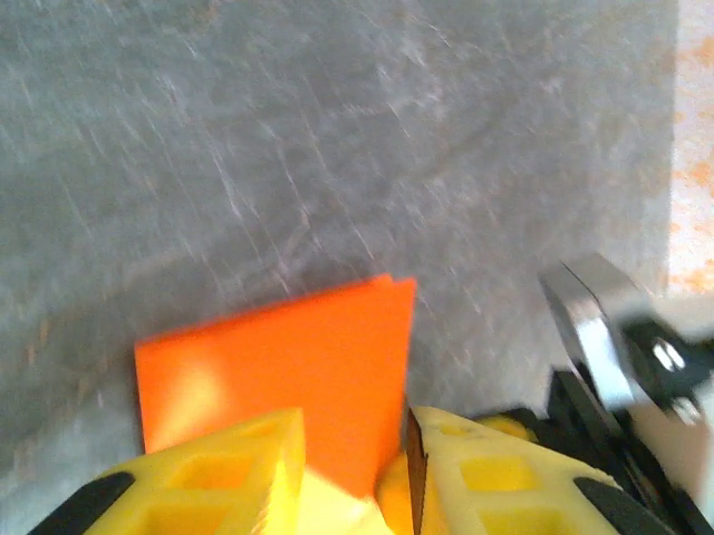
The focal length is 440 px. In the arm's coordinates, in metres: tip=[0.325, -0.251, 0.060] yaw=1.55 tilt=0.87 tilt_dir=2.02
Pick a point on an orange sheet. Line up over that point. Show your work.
Orange sheet: at (326, 353)
Spot straight below the gripper: (245, 382)
Gap right in the image ≈ 0.030 m
Gap up in the image ≈ 0.002 m
Image right, in the arm's axes = (cos(yaw), sin(yaw)) = (cos(1.55), sin(1.55)) = (0.021, 1.000)
Image up, in the arm's axes = (-sin(yaw), cos(yaw)) = (-1.000, 0.021)
Move = gap right · image right + gap up · image up = 0.030 · (0.021, 1.000) + 0.002 · (-1.000, 0.021) = (-0.001, 0.030) m
Goal = tip + move = (0.325, -0.251) + (-0.001, 0.030) = (0.324, -0.221) m
Length of the move = √((-0.001)² + 0.030²) = 0.030 m
Lined up before the move (within 0.02 m)? 0.030 ≥ 0.02, so no
